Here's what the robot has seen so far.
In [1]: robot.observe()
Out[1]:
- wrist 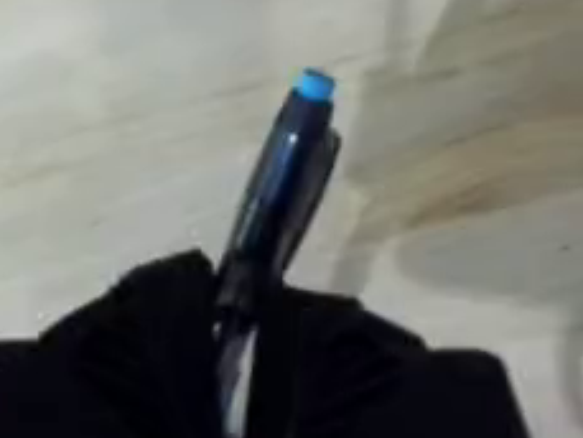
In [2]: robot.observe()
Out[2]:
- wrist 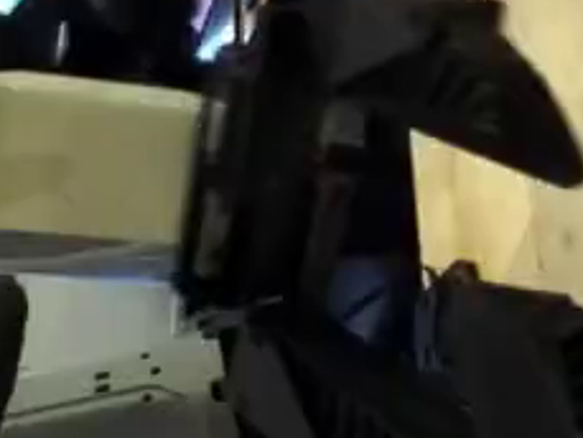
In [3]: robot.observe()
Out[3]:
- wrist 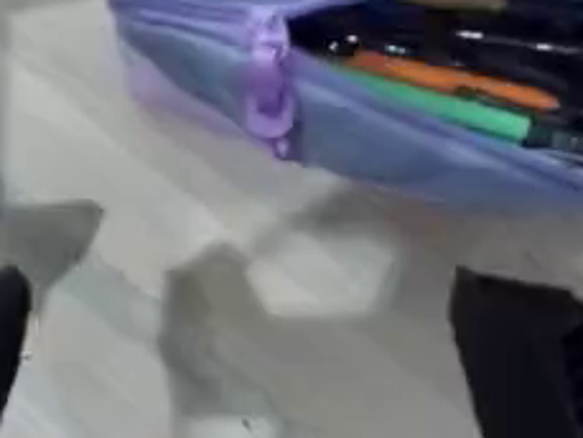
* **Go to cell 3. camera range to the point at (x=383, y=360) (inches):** 15.9
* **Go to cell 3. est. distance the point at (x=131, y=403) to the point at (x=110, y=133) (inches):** 4.8
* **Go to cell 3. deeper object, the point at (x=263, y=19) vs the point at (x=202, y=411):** point at (x=202, y=411)
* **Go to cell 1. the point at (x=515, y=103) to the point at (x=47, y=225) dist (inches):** 7.3
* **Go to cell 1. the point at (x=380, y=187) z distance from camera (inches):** 12.6
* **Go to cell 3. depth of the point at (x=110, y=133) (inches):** 16.3
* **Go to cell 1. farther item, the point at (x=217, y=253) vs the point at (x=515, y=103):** point at (x=217, y=253)
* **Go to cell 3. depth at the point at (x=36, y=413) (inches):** 16.6
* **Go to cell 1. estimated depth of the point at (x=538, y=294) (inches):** 12.3
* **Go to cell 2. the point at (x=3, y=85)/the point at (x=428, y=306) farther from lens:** point at (x=428, y=306)
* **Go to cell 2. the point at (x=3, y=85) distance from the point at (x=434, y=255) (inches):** 15.5
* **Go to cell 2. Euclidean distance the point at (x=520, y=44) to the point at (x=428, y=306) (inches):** 6.9
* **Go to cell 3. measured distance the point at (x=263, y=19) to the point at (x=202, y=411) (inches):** 7.4
